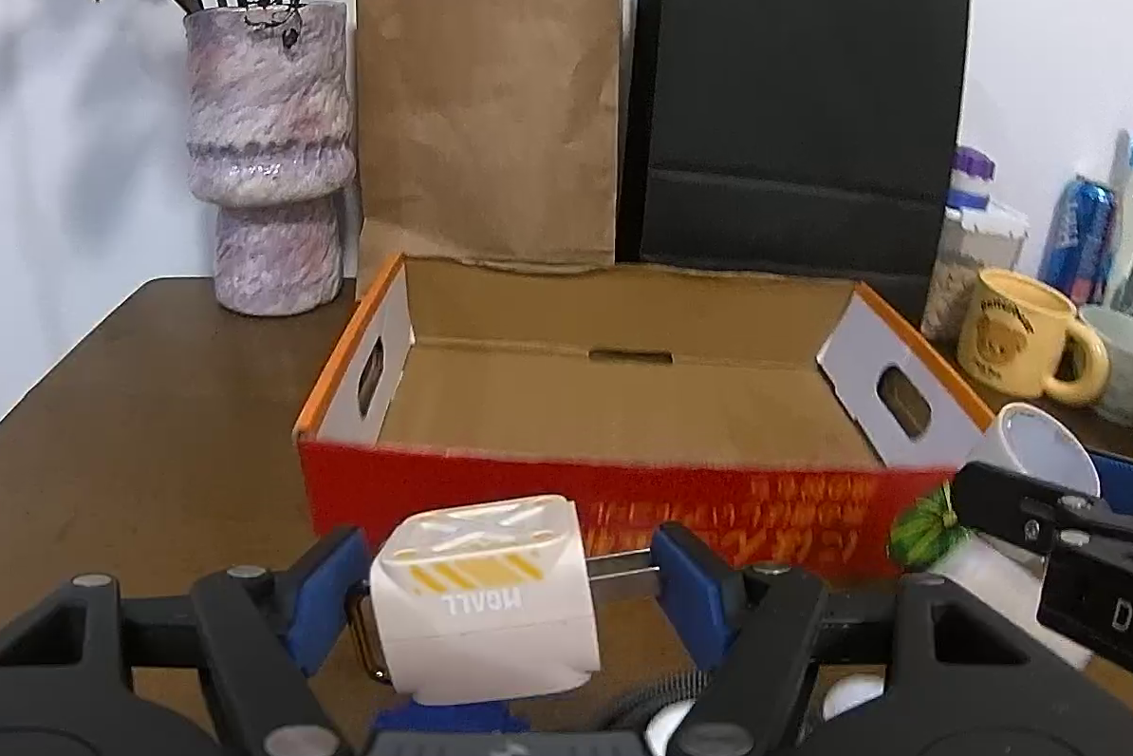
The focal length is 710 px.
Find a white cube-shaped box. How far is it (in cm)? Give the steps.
Position in the image: (483, 594)
Opposite edges: (373, 619), (590, 588)
Apparent size = sqrt((590 - 373)^2 + (619 - 588)^2) = 219 px
True size: about 4.0 cm
Distance from the camera = focal length * true size / apparent size = 710 * 4.0 / 219 = 13.0 cm
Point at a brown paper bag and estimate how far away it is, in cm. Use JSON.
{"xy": [488, 109], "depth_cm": 51.7}
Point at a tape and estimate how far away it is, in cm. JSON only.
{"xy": [1043, 446], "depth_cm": 17.7}
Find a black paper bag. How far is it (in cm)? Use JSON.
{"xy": [801, 109], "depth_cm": 46.7}
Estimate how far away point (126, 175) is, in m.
0.600
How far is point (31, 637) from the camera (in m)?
0.073
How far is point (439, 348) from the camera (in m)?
0.498
